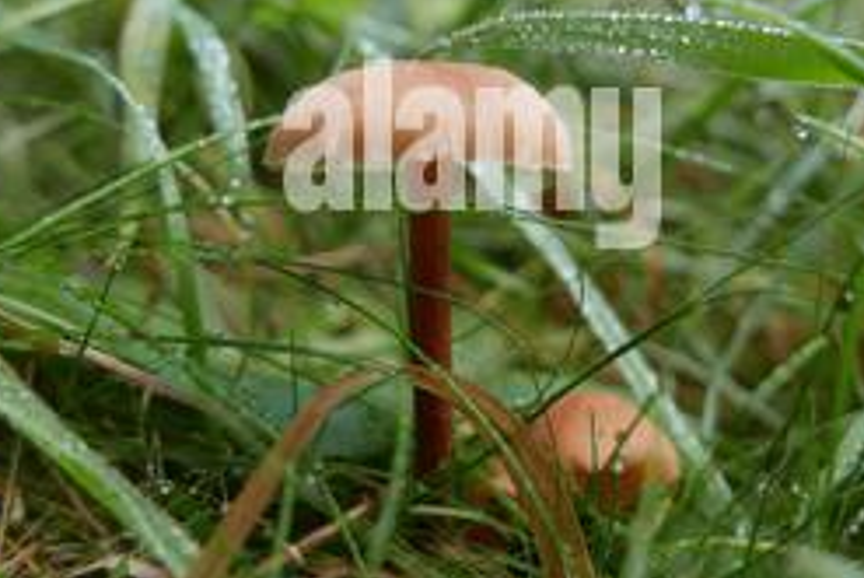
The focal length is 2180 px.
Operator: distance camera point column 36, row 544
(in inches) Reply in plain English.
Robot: From the look of it, point column 36, row 544 is 10.6 in from the camera.
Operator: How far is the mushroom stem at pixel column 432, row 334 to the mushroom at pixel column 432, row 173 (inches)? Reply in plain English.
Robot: Taking depth into account, the mushroom stem at pixel column 432, row 334 and the mushroom at pixel column 432, row 173 are 0.9 in apart.
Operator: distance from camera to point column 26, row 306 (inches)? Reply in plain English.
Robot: The range from the camera to point column 26, row 306 is 10.7 in.
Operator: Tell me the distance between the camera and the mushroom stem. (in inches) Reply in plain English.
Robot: Relative to the camera, the mushroom stem sits at a depth of 11.3 in.
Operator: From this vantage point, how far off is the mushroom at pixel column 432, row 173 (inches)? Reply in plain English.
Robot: The range from the camera to the mushroom at pixel column 432, row 173 is 10.9 in.
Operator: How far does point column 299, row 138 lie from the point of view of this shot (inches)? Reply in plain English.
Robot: Point column 299, row 138 has a depth from the camera of 10.5 in.
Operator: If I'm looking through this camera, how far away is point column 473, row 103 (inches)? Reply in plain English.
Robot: The camera sees point column 473, row 103 at a depth of 10.5 in.
